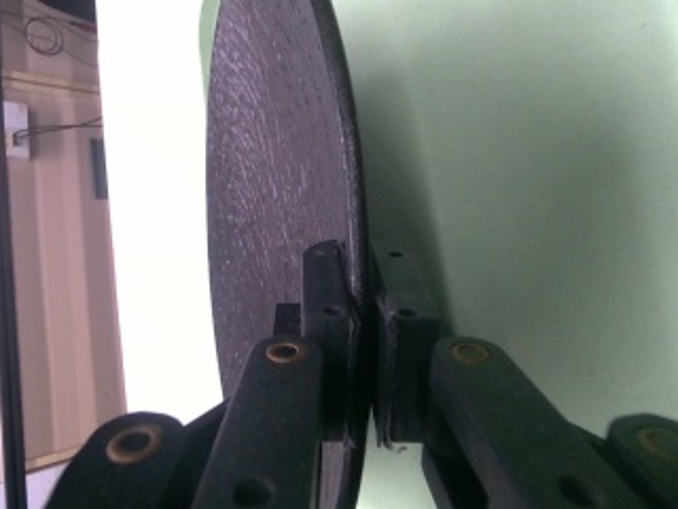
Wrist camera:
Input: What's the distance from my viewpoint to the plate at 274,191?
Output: I'd estimate 17.9 centimetres.
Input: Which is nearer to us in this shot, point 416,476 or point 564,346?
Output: Point 564,346, it seems.
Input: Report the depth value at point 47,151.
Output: 144.0 centimetres or so.
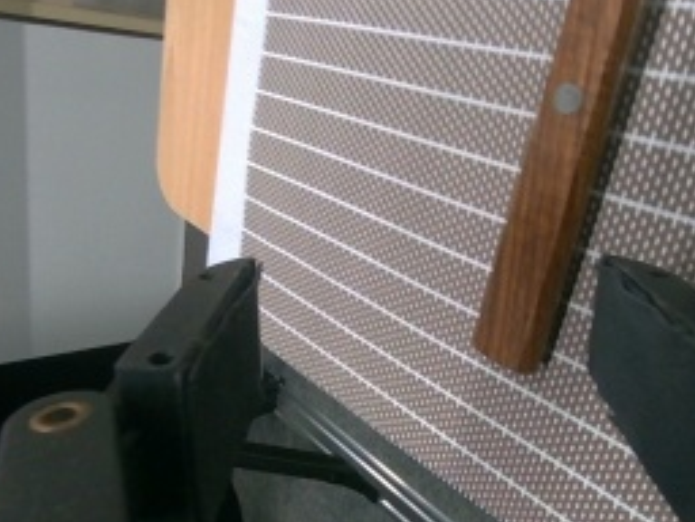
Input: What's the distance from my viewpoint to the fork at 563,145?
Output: I'd estimate 11.8 centimetres.
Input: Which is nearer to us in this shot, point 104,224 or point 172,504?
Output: Point 172,504, it seems.
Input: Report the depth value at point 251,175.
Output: 21.8 centimetres or so.
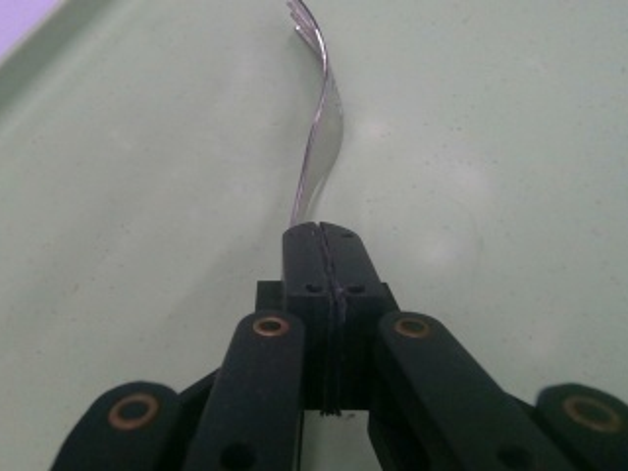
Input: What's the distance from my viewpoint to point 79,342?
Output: I'd estimate 11.2 centimetres.
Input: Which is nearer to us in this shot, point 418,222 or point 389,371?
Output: Point 389,371, it seems.
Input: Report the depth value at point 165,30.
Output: 14.7 centimetres or so.
